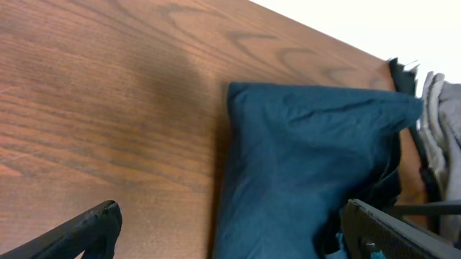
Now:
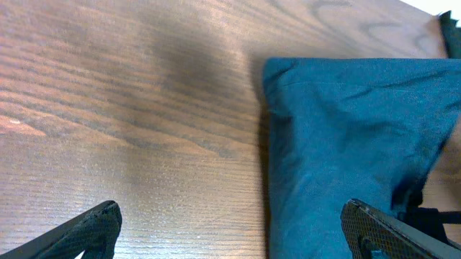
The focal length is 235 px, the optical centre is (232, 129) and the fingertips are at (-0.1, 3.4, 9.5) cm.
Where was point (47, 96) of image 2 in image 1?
[26, 136]
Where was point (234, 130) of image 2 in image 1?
[207, 167]
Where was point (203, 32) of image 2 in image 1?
[180, 77]
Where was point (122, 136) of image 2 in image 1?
[98, 174]
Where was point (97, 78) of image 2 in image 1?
[77, 119]
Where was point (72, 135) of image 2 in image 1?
[48, 174]
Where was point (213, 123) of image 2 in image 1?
[187, 160]
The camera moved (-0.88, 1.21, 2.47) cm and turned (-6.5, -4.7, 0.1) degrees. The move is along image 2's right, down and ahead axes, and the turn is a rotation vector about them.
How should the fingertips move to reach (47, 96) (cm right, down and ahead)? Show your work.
Same point in image 1: (26, 136)
Lens distortion: small, but the shift is too small to rely on once the turn is undone
Estimated depth ≈ 21.5 cm
Right of the camera ≈ -17.2 cm
Down from the camera ≈ -3.1 cm
From the fingertips = (right, down, depth) − fingertips = (-17.2, -3.1, 21.5) − (-0.1, 3.4, 9.5) = (-17.1, -6.5, 12.0) cm
Would the fingertips close on that exact spot? no
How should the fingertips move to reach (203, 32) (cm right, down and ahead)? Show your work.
Same point in image 1: (180, 77)
Lens distortion: small
Without the rotation = (180, 77) rotated by (6.5, 4.7, -0.1) degrees = (198, 49)
Shift in y = 49 − 32 = 17 px
Pixels from centre = 49 − 129 = -80 px
Depth = (focal length × move down − pixels from centre × move ahead) ÷ shift = (235 × 1.21 − (-80) × 2.47) ÷ 17 = (284.35 − (-197.6)) ÷ 17 = 481.95 ÷ 17 = 28.3 cm
Right of the camera = (x − centre x) × depth ÷ focal length = (203 − 232) × 28.3 ÷ 235 = -3.5 cm
Down from the camera = (y − centre y) × depth ÷ focal length = (32 − 129) × 28.3 ÷ 235 = -11.7 cm
From the fingertips = (right, down, depth) − fingertips = (-3.5, -11.7, 28.3) − (-0.1, 3.4, 9.5) = (-3.4, -15.1, 18.8) cm
Would the fingertips close on that exact spot? no
